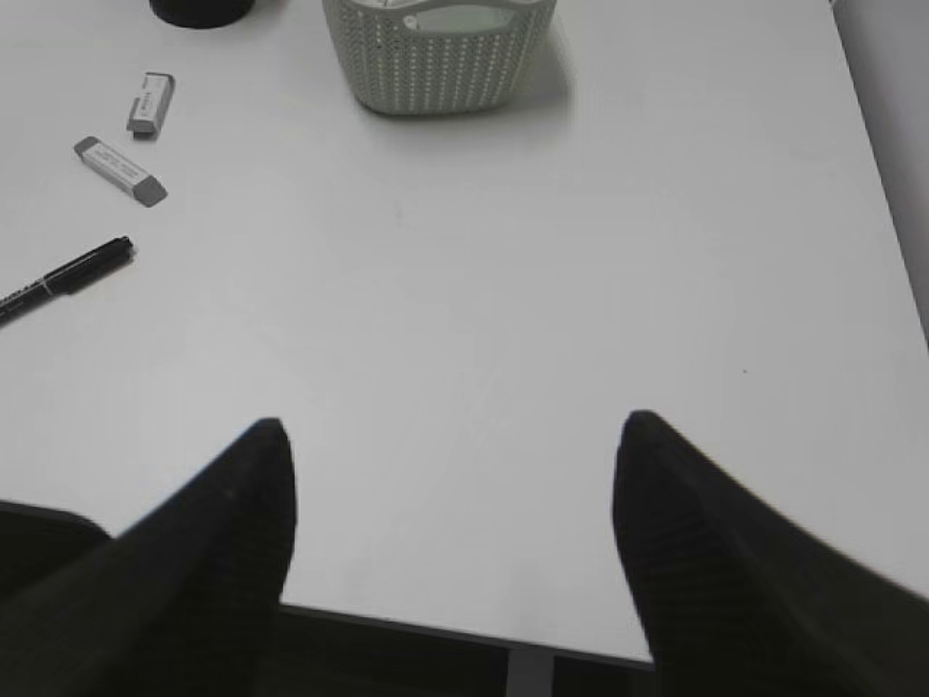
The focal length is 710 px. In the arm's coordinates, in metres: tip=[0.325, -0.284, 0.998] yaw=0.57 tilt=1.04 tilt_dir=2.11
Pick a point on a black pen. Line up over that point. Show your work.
Black pen: pixel (108, 257)
Where the gripper would land: (426, 684)
Error right in the picture ≈ -0.179 m
Error up in the picture ≈ 0.211 m
Picture right, in the arm's axes = (cos(yaw), sin(yaw)) = (cos(0.57), sin(0.57)) = (0.842, 0.540)
Picture up, in the arm's axes = (-sin(yaw), cos(yaw)) = (-0.540, 0.842)
Move = error right * picture right + error up * picture up = -0.179 * (0.842, 0.540) + 0.211 * (-0.540, 0.842) = (-0.265, 0.081) m
Goal = tip + move = (0.325, -0.284) + (-0.265, 0.081) = (0.060, -0.203) m
Distance to move = sqrt((-0.265)^2 + 0.081^2) = 0.277 m
Lined up before moving (within 0.02 m)? 0.277 >= 0.02, so no
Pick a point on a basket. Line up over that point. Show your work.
Basket: pixel (414, 57)
Where the gripper would land: (426, 684)
Error right in the picture ≈ -0.016 m
Error up in the picture ≈ 0.339 m
Picture right, in the arm's axes = (cos(yaw), sin(yaw)) = (cos(0.57), sin(0.57)) = (0.842, 0.540)
Picture up, in the arm's axes = (-sin(yaw), cos(yaw)) = (-0.540, 0.842)
Move = error right * picture right + error up * picture up = -0.016 * (0.842, 0.540) + 0.339 * (-0.540, 0.842) = (-0.197, 0.277) m
Goal = tip + move = (0.325, -0.284) + (-0.197, 0.277) = (0.128, -0.007) m
Distance to move = sqrt((-0.197)^2 + 0.277^2) = 0.340 m
Lined up before moving (within 0.02 m)? 0.340 >= 0.02, so no
